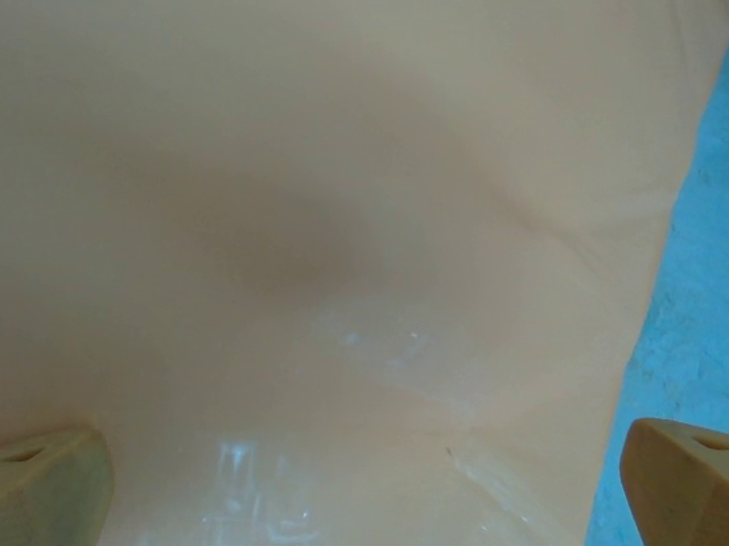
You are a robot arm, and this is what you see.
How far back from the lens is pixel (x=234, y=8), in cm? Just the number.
10.8
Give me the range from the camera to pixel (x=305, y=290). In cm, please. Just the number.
12.1
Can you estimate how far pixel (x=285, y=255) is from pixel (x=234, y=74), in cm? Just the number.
4.1
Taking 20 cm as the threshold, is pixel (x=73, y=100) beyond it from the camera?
Nope
